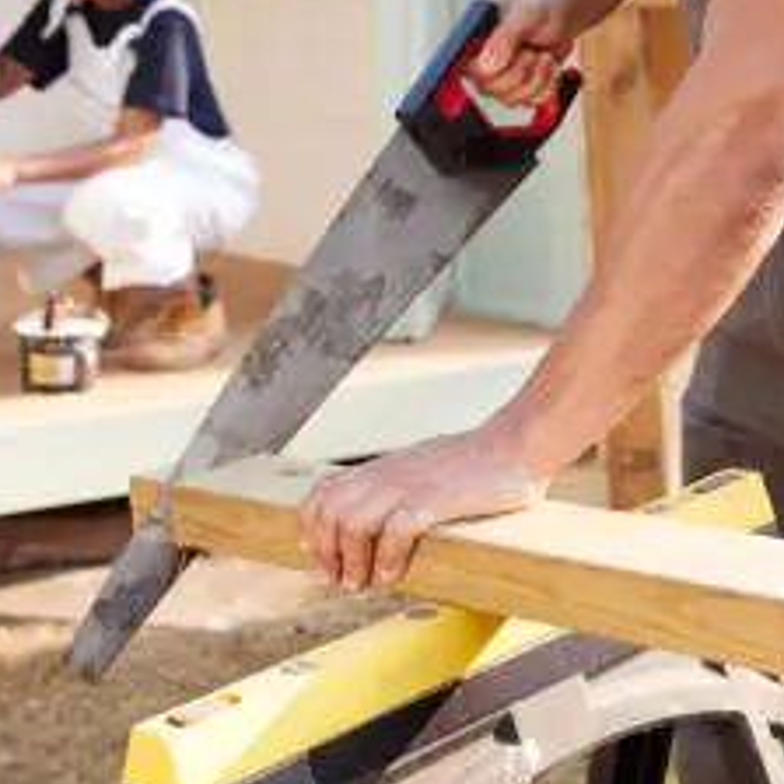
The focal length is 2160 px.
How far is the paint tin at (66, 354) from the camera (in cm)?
537.5
